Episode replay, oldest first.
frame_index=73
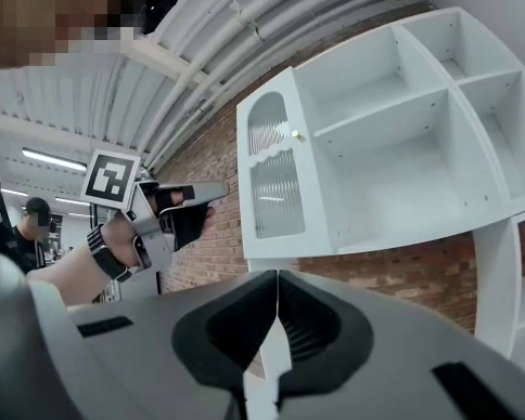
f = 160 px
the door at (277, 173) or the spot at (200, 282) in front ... The door at (277, 173)
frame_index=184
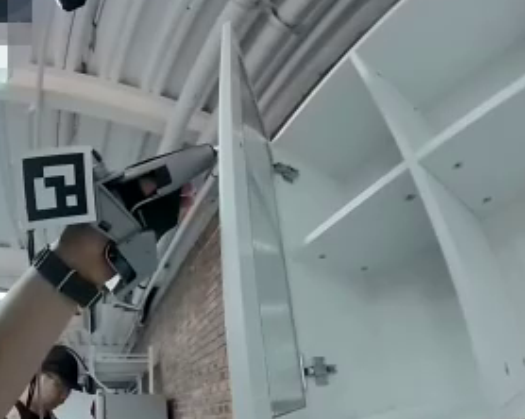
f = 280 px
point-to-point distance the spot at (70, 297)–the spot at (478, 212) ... 0.61 m
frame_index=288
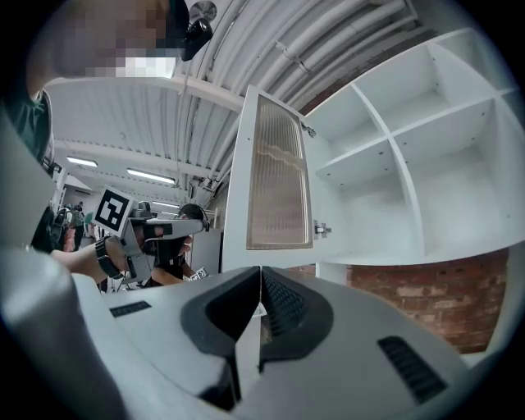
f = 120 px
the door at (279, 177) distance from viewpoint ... 0.35 m
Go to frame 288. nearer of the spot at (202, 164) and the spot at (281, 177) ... The spot at (281, 177)
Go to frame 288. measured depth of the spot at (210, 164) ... 2.59 m
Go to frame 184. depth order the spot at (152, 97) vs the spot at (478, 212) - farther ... The spot at (152, 97)
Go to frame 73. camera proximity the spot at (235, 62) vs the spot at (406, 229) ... The spot at (406, 229)
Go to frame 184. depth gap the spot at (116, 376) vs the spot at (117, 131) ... 0.89 m
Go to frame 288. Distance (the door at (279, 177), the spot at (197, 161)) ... 2.80 m
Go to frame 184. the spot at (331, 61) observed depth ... 1.23 m
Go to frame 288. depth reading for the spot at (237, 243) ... 0.25 m
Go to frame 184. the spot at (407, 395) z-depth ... 0.43 m
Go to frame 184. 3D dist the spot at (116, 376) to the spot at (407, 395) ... 3.34 m
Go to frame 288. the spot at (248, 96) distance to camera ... 0.36 m
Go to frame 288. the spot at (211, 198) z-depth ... 3.65 m
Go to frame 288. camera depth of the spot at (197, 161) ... 2.51 m
